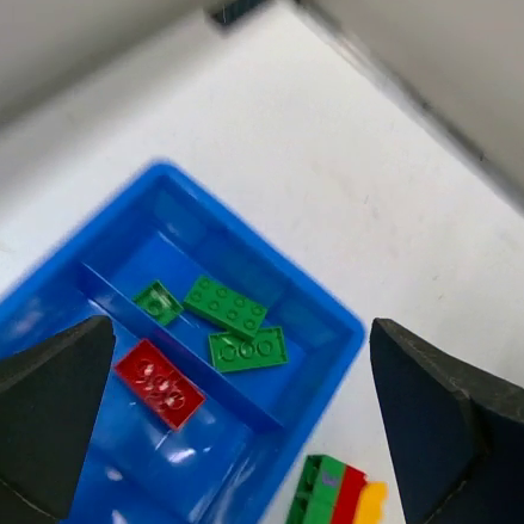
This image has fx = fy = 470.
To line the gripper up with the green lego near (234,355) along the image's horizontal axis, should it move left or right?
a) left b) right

a

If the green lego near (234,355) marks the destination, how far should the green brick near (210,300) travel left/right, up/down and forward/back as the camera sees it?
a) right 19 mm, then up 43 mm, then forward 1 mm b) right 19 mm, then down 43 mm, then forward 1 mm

b

